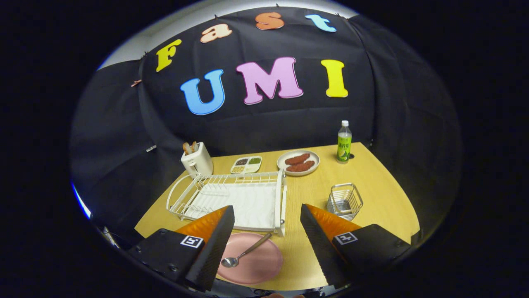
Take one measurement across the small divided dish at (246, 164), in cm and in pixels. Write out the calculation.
Real size: about 16.0 cm
Edges: (231, 166), (261, 163)
Apparent size = sqrt((261 - 231)^2 + (166 - 163)^2) = 30 px
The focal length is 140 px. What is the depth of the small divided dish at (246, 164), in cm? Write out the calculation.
Depth = focal length * real size / apparent size = 140 * 16.0 / 30 = 74.7 cm
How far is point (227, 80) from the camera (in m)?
0.658
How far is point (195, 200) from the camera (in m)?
0.508
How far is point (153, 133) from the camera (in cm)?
81.8
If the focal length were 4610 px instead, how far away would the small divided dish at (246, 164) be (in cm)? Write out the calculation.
Depth = focal length * real size / apparent size = 4610 * 16.0 / 30 = 2458.7 cm
